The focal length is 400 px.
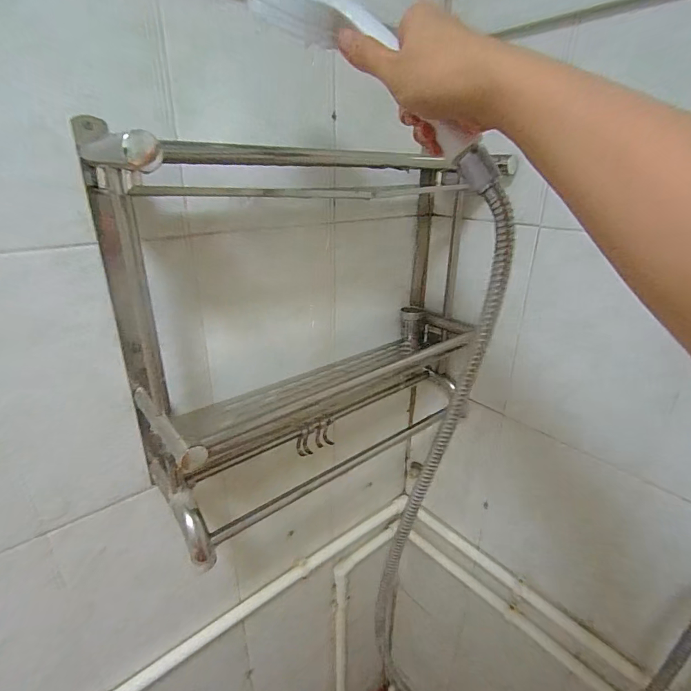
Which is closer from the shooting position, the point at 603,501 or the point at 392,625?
the point at 603,501

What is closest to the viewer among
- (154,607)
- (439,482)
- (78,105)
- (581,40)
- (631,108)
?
(631,108)

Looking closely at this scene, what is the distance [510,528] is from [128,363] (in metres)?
0.657

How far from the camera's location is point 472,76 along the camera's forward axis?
223 mm

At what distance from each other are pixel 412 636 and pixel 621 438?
77.5 cm

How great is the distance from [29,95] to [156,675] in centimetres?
72.3

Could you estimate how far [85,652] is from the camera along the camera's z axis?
0.507 m

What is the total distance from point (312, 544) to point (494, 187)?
0.673 meters

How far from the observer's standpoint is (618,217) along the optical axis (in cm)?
18.1

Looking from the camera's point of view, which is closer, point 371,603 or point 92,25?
point 92,25

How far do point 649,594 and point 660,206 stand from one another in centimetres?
60.6

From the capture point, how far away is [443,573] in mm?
847

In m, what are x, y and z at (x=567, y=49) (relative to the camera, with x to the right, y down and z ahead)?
(0.269, -0.358, 0.490)

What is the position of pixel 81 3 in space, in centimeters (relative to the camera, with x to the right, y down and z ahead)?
(-21.2, -27.5, 32.6)

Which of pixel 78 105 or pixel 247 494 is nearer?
pixel 78 105

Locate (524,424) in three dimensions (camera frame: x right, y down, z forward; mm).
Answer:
(281, 124, 637)

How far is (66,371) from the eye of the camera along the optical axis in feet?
1.355

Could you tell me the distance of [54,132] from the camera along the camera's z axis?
0.339m

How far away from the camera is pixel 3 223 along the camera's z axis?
340mm

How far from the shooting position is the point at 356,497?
0.785 metres

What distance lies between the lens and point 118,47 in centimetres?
35.1

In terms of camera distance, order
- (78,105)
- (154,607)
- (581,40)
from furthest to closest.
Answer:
(154,607) > (581,40) > (78,105)

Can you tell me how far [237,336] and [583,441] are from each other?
1.645 feet
